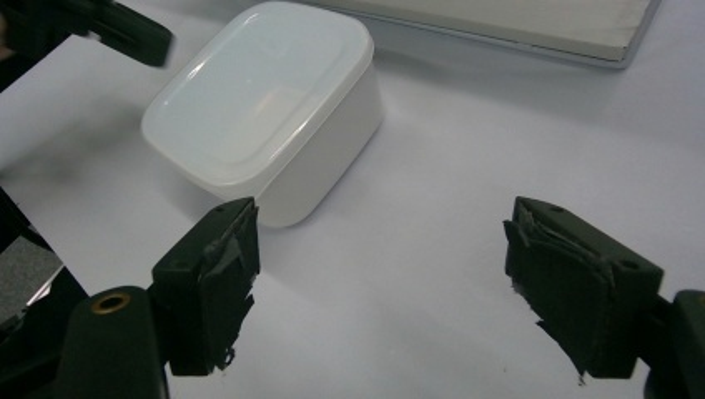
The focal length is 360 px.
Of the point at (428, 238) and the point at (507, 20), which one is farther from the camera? the point at (507, 20)
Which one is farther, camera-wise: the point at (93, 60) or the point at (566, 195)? the point at (93, 60)
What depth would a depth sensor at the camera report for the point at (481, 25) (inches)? ~9.6 inches
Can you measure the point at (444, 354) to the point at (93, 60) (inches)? ~18.3 inches
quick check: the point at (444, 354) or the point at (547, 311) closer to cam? the point at (547, 311)
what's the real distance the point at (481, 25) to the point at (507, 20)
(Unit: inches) ~0.7 inches
